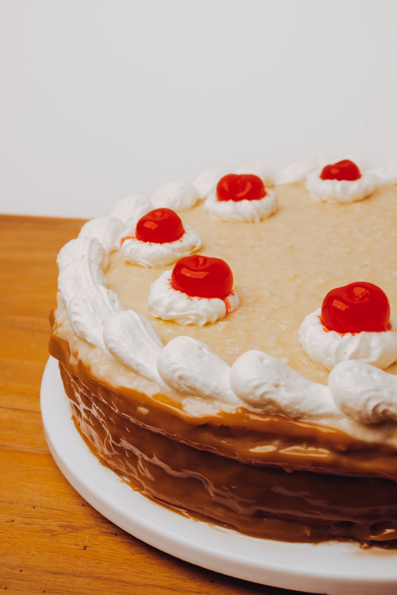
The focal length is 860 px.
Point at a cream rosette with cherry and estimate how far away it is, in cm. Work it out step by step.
Position in the image: (194, 291)
Edges: (147, 302), (232, 283)
Size in pixels = √((232 − 147)² + (302 − 283)²) = 87 px
Actual size ≈ 3.0 cm
Distance from the camera = focal length × actual size / size in pixels = 860 × 3.0 / 87 = 29.7 cm
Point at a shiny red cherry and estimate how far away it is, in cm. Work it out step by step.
Position in the image: (356, 308)
Edges: (321, 310), (389, 306)
Size in pixels = √((389 − 321)² + (310 − 306)²) = 68 px
Actual size ≈ 2.2 cm
Distance from the camera = focal length × actual size / size in pixels = 860 × 2.2 / 68 = 27.8 cm
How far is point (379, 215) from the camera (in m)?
0.391
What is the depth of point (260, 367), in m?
0.256
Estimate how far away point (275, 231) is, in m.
0.379
